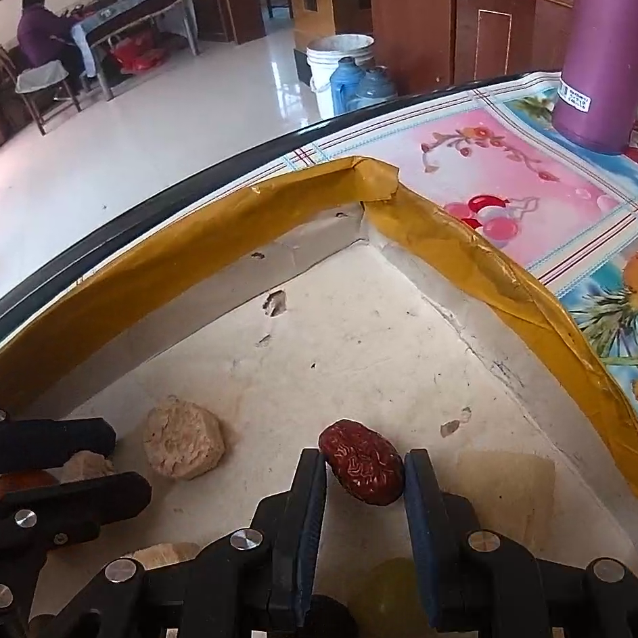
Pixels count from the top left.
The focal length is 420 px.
The vertical direction in the picture that takes the dark round fruit at pixel (316, 636) to the wrinkled red date is up.
The vertical direction in the picture that takes the wrinkled red date to the green grape is down.
